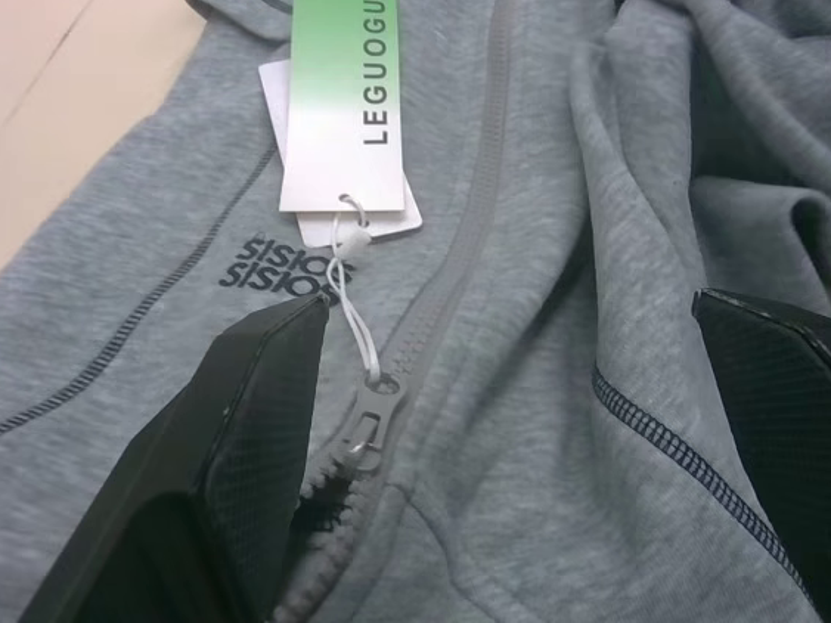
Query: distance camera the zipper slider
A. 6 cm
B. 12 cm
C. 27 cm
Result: B.
